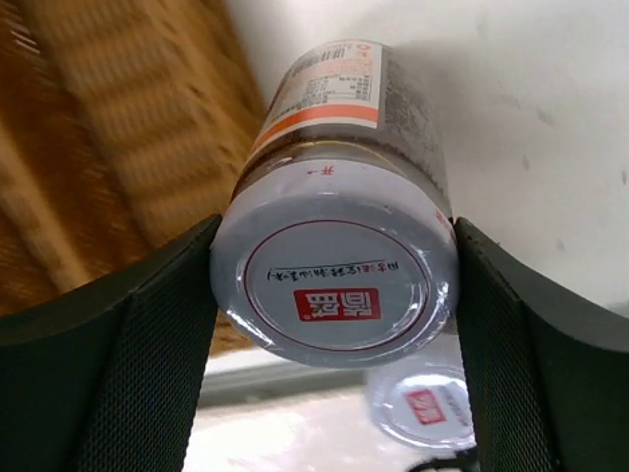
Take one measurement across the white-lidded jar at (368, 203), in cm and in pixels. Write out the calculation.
Real size: about 5.2 cm
Opposite edges: (231, 203), (448, 203)
Apparent size = 448 - 231 = 217 px
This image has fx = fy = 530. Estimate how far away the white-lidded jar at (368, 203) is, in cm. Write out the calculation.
Depth = focal length * real size / apparent size = 530 * 5.2 / 217 = 12.7 cm
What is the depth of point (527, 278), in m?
0.099
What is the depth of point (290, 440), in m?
0.377
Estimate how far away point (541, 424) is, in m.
0.073
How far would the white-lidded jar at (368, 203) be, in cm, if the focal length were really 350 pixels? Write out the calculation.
Depth = focal length * real size / apparent size = 350 * 5.2 / 217 = 8.4 cm
